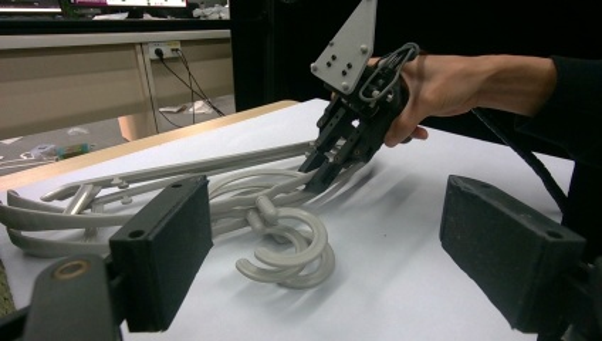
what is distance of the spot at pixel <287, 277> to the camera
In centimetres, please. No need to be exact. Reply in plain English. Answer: In camera coordinates, the spot at pixel <287, 277> has a depth of 23 cm.
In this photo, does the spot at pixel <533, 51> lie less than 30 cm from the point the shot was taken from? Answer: no
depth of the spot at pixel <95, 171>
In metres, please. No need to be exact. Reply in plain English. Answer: The distance between the lens and the spot at pixel <95, 171> is 0.41 m.
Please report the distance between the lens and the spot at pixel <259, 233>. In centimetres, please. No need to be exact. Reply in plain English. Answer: From where the picture was taken, the spot at pixel <259, 233> is about 28 cm away.
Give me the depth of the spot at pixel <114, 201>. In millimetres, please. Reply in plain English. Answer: The spot at pixel <114, 201> is at a depth of 311 mm.
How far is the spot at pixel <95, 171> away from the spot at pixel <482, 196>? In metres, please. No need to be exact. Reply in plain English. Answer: The direct distance between the spot at pixel <95, 171> and the spot at pixel <482, 196> works out to 0.46 m.
